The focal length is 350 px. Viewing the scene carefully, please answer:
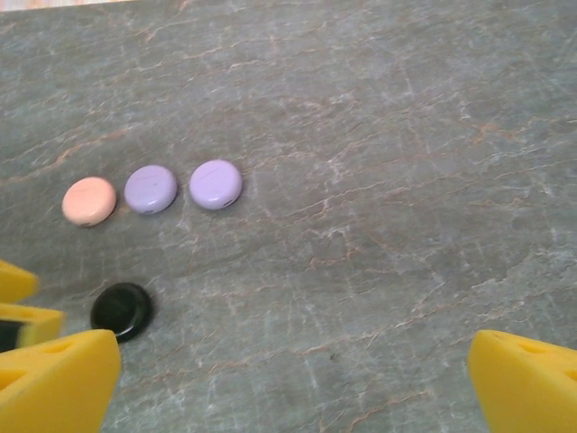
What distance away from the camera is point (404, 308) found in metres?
0.274

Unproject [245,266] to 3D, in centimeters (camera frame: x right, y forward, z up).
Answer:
(-4.0, 30.4, -4.6)

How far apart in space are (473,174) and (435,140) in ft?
0.160

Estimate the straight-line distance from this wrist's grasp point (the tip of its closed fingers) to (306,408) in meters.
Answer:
0.189

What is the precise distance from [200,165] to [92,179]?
104 millimetres

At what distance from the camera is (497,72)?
37.2 cm

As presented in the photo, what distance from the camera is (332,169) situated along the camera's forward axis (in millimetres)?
339

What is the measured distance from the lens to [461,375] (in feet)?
0.818

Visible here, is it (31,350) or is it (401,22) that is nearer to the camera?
(31,350)

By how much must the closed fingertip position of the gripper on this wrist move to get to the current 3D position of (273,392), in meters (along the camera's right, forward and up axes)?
(-0.014, 0.165, -0.097)

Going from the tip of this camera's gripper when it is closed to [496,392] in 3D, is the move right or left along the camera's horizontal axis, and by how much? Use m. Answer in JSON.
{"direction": "right", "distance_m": 0.048}

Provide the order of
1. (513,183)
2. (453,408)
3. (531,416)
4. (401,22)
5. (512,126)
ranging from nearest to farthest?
1. (531,416)
2. (453,408)
3. (513,183)
4. (512,126)
5. (401,22)

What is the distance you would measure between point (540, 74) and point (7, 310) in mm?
490

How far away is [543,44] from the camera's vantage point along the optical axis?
38.2 centimetres

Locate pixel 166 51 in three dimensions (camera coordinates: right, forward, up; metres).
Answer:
(-0.160, 0.446, 0.206)

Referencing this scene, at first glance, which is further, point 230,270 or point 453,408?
point 230,270

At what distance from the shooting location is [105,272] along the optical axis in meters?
0.316

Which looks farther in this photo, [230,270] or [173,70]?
[173,70]

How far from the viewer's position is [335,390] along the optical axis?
25.4 cm

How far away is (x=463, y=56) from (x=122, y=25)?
0.445m

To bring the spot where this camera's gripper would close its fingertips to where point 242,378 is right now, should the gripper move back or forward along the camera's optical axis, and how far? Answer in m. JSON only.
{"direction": "forward", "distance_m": 0.171}

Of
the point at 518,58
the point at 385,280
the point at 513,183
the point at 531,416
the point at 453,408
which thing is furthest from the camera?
the point at 518,58

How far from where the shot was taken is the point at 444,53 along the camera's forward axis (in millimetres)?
392

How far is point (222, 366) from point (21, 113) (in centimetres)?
39.7

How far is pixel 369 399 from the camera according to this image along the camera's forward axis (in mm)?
249

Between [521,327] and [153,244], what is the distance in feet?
1.017

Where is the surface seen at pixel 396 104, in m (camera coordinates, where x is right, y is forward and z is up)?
(0.109, 0.367, 0.114)
